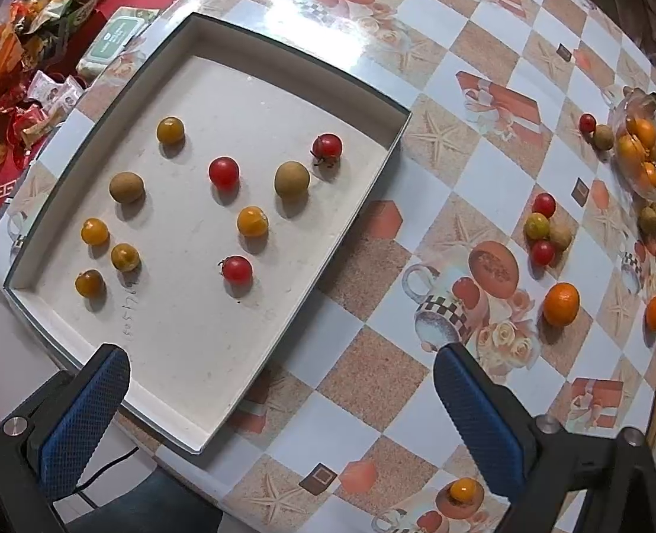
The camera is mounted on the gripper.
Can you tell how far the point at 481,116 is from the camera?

It's 29.2 cm away.

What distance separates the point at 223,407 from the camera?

The point at 223,407 sits about 25.2 cm away.

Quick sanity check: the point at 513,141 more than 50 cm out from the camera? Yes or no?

no

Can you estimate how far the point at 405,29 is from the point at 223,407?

Approximately 37.1 cm.

